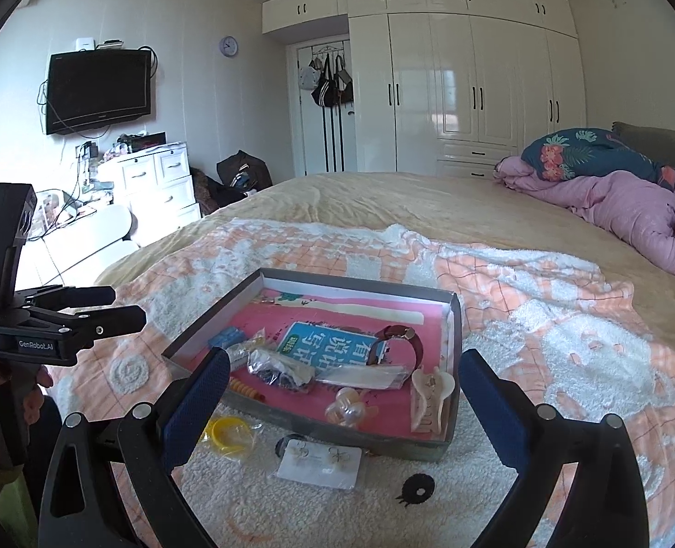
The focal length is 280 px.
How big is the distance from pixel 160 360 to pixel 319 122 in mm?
3467

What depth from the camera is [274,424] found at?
235 millimetres

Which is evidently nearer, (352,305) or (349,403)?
(349,403)

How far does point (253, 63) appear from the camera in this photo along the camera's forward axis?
2245 mm

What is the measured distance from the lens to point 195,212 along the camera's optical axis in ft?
5.39

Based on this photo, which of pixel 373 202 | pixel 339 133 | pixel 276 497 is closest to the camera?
pixel 276 497

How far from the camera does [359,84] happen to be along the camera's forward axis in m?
2.28

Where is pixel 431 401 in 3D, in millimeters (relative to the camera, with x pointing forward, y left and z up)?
(214, -79, -108)

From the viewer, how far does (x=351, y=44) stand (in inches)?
82.49

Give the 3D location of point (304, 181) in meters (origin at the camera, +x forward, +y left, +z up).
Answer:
(1.482, 0.180, 0.503)

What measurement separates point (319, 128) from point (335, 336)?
134.95 inches

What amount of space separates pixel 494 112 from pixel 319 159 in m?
2.19

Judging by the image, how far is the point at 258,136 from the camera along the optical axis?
2661mm

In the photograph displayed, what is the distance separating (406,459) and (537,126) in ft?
9.50

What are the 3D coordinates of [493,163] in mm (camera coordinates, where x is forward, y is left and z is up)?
(2215, -1459, 1041)

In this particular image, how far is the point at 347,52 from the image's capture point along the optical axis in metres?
2.57

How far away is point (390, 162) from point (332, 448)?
2.72 m

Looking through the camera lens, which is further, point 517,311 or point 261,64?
point 261,64

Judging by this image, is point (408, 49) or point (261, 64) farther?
point (261, 64)

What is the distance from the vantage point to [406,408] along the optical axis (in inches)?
9.57

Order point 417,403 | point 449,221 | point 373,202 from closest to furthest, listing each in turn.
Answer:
point 417,403, point 449,221, point 373,202

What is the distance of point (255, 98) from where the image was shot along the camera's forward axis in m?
2.45

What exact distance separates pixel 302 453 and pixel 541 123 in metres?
2.97
